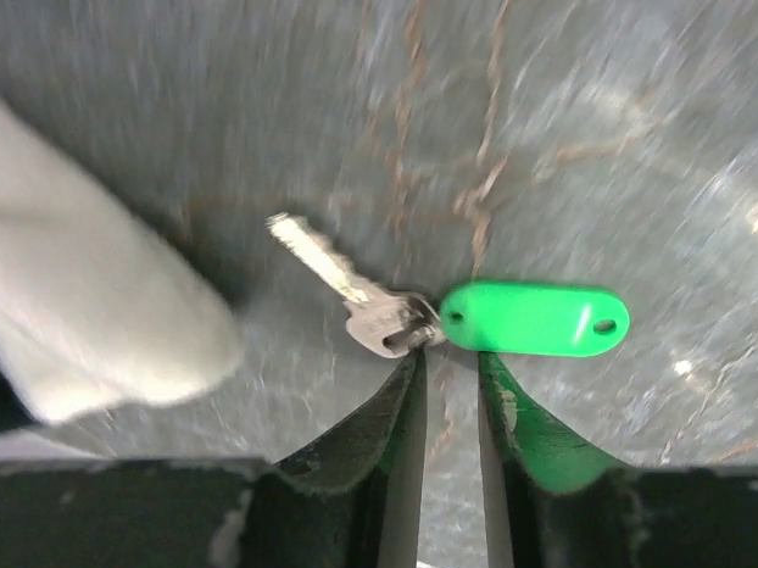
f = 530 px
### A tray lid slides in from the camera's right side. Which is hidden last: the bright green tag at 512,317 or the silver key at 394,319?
the silver key

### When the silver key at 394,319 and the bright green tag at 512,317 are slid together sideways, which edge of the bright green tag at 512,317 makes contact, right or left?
left

